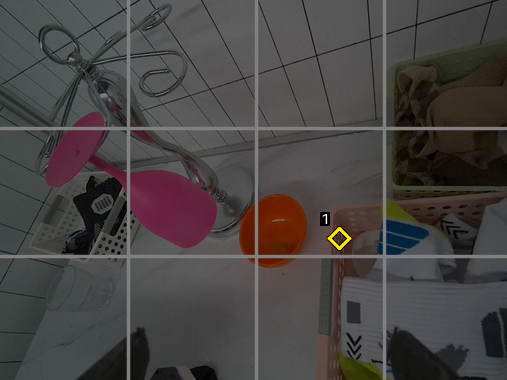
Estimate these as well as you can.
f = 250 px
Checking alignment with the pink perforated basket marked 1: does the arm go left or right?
Right.
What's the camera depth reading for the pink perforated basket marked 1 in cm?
Approximately 33.9 cm.
